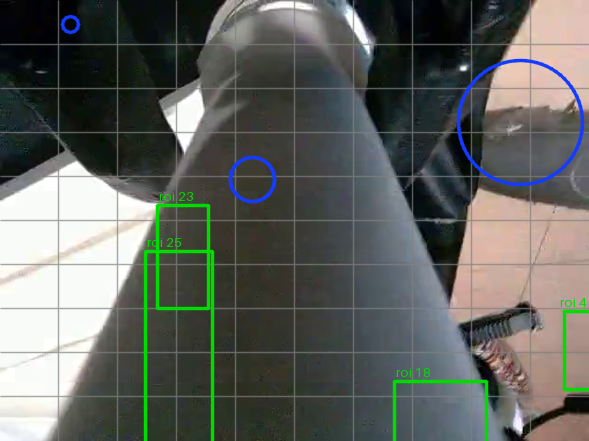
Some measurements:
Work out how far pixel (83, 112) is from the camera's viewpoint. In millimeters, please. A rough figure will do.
65 mm
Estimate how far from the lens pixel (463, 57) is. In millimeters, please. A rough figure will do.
53 mm
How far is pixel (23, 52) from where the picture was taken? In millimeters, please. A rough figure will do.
54 mm
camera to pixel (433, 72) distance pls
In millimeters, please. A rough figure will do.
55 mm
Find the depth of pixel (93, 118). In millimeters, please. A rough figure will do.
67 mm
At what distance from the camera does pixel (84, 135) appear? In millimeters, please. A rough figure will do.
67 mm
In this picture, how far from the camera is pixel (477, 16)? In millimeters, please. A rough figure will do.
49 mm
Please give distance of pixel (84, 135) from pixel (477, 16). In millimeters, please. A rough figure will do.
67 mm
